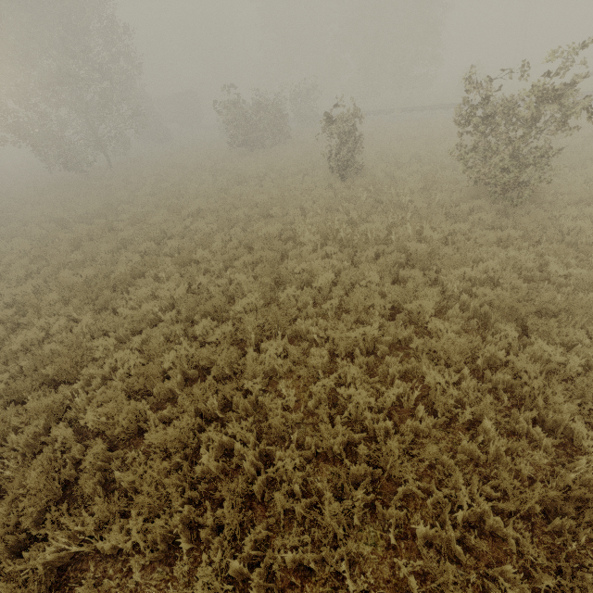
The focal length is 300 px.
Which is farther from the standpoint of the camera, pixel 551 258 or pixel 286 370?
pixel 551 258

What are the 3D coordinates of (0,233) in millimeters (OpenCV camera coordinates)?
(-16209, -3475, 16234)

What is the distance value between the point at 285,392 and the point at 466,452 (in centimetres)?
277

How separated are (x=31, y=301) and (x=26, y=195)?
73.4 feet

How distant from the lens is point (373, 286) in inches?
279

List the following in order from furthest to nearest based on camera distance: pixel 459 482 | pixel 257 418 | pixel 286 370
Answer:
pixel 286 370 → pixel 257 418 → pixel 459 482

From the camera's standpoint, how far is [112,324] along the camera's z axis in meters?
7.36

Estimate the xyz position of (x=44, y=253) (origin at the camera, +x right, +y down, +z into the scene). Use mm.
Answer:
(-10433, -1787, 12297)

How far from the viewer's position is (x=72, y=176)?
26.8 meters

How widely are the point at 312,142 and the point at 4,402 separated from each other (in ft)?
75.5

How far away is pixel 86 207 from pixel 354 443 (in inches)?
753

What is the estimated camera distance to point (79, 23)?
2078 centimetres

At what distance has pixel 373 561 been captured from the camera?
3.41 metres

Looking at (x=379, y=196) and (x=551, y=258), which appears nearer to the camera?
(x=551, y=258)

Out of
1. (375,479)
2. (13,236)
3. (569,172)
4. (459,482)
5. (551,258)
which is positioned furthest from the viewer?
(13,236)

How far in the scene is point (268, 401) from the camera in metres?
5.13

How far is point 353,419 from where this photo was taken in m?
4.76

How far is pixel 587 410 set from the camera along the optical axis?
172 inches

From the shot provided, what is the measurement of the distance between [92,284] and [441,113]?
26.1m

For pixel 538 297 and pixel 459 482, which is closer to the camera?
pixel 459 482

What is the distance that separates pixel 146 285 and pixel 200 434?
18.6ft

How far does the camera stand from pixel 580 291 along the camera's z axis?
240 inches
